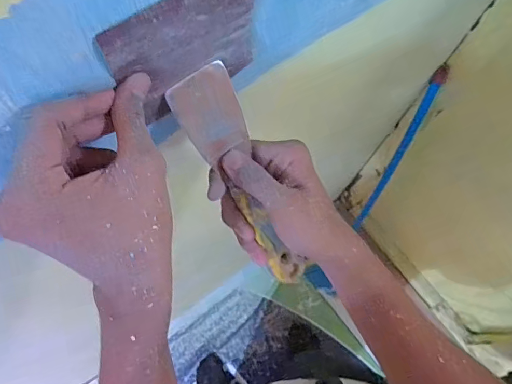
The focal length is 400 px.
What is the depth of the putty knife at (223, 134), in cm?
30.6
